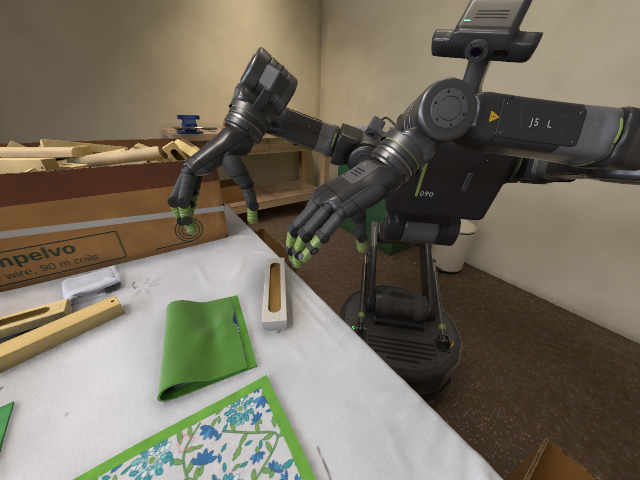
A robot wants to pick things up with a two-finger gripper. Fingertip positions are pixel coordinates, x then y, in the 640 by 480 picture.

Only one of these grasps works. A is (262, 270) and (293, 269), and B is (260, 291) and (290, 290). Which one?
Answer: B

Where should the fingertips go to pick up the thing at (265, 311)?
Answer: [[259, 292], [291, 290]]

